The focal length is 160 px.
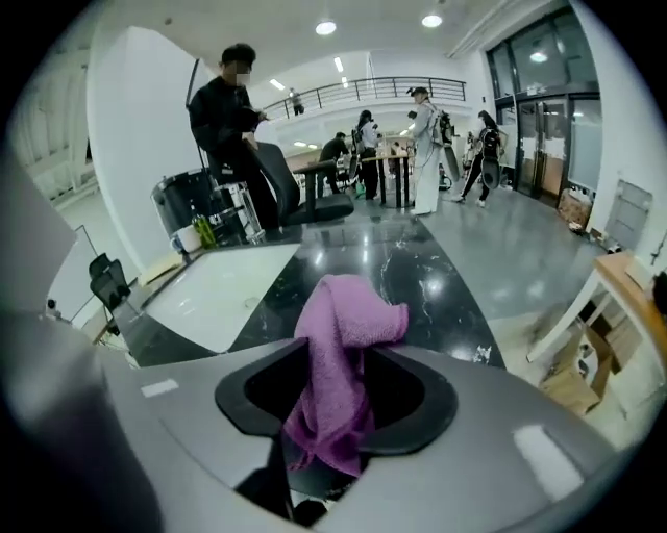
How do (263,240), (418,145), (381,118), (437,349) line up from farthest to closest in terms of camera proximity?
(381,118), (418,145), (263,240), (437,349)

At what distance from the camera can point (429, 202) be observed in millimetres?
1705

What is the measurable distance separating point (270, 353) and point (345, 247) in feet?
0.870

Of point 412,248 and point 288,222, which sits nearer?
point 412,248

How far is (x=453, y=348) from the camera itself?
0.118 m

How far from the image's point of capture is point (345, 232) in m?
0.387

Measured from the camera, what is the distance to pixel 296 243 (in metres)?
0.396

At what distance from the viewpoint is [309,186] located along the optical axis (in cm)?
85.3

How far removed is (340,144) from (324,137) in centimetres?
207.3

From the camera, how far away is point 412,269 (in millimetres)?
227

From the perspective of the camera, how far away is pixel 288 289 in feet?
0.789

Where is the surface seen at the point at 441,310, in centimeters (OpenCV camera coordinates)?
(12.1, 5.6, 15.7)

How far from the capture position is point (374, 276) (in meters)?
0.230

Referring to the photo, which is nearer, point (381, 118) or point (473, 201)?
point (473, 201)

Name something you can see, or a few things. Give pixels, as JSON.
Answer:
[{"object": "purple cloth", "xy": [348, 307]}]

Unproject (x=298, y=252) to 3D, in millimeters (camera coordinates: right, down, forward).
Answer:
(-83, -21, 347)

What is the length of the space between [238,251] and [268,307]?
0.316 metres

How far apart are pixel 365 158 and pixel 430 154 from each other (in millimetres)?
1260
